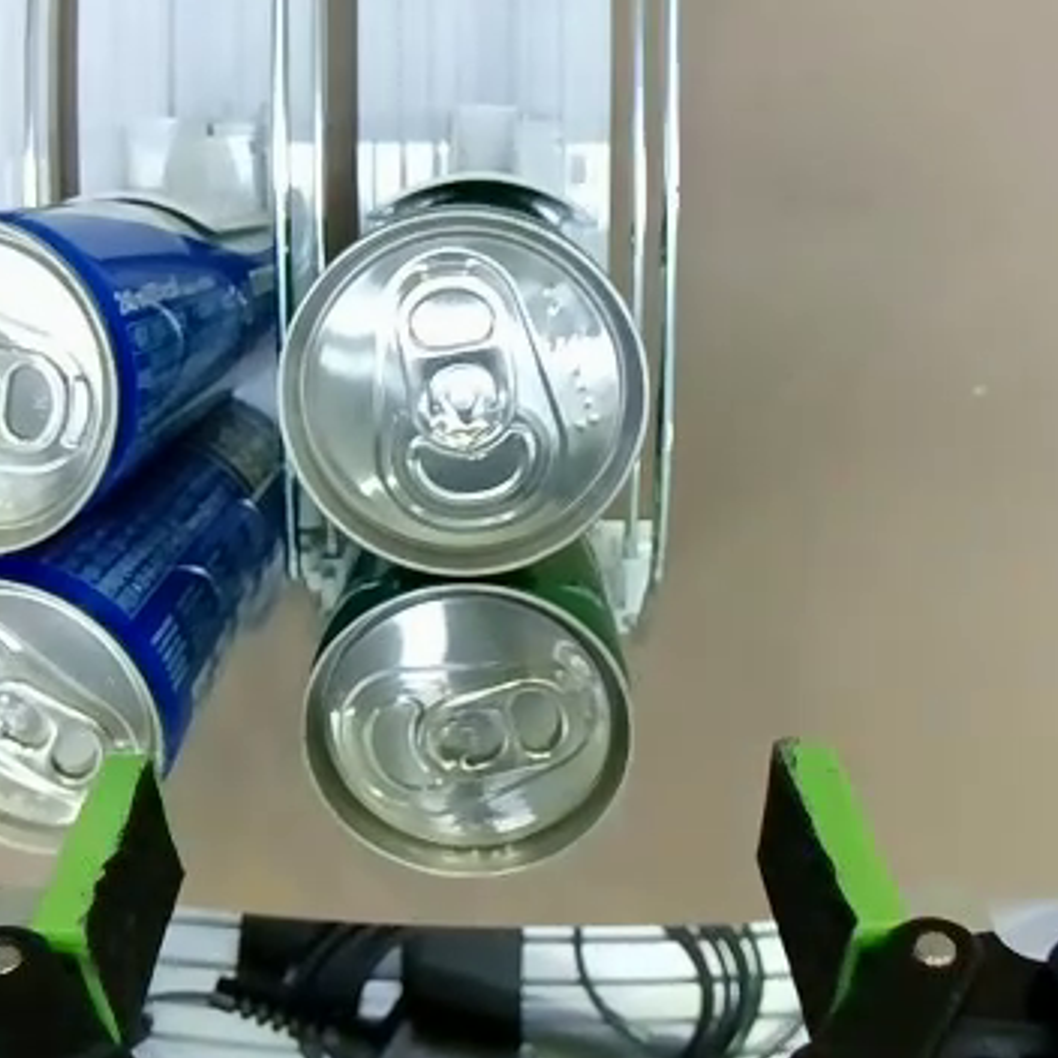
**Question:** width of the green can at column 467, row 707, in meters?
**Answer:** 0.049 m

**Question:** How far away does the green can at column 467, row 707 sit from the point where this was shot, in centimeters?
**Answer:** 15.8 cm

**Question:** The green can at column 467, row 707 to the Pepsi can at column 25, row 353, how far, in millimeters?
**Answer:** 83 mm

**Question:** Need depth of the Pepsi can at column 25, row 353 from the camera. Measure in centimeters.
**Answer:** 14.8 cm

